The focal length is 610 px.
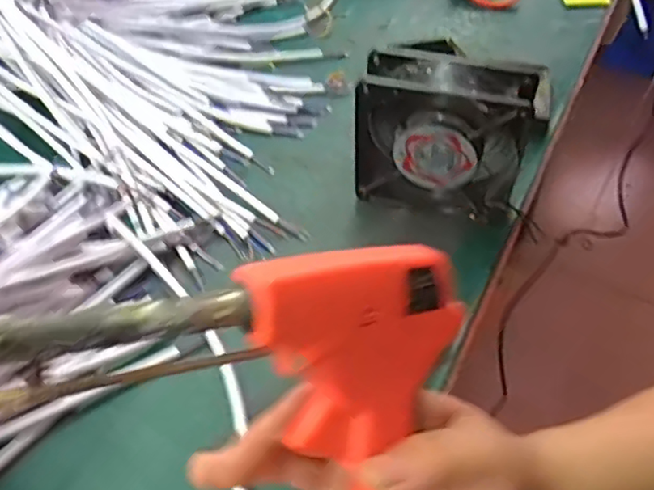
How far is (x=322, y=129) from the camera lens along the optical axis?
22.02 inches

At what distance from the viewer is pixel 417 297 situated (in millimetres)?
236

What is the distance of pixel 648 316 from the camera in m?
1.31

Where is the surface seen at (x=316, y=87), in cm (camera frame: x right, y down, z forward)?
(-1.1, -15.2, 58.8)

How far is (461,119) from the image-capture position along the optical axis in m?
0.43

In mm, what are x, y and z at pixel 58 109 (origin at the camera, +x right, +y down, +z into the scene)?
(-226, -114, 512)

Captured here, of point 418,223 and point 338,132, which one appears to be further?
point 338,132

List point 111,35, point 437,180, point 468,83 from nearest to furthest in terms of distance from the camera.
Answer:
point 468,83 < point 437,180 < point 111,35

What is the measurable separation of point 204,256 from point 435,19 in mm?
379

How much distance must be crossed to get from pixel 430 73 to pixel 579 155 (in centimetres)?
123.2

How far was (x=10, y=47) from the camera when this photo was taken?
0.50 m

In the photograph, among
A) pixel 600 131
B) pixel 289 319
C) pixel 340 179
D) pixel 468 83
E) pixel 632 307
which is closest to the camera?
pixel 289 319

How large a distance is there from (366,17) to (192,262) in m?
0.36

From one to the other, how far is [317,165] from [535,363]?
1069mm

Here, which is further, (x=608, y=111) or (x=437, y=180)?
(x=608, y=111)

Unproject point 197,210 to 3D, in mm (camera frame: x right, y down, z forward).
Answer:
(-103, -27, 484)

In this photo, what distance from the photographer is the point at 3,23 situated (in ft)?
1.63

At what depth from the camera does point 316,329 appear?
0.21 meters

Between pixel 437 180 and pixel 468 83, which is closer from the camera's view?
pixel 468 83

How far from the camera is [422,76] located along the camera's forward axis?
419mm

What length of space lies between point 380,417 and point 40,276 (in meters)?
0.28

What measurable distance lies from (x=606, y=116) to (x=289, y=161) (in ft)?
3.85

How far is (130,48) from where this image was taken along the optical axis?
1.908 feet
